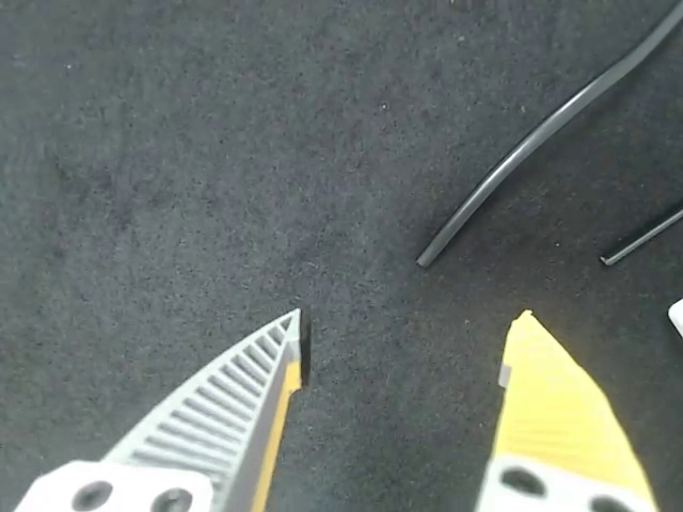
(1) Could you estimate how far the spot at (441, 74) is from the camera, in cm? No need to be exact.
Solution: 16 centimetres.
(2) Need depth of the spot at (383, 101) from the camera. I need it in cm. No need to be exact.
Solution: 16 centimetres.
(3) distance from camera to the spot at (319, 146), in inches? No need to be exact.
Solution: 7 inches.
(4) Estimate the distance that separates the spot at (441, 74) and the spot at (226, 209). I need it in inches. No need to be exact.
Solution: 3 inches.
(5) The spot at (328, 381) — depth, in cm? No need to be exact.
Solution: 19 centimetres.
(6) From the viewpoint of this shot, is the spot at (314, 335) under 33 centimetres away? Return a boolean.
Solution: True
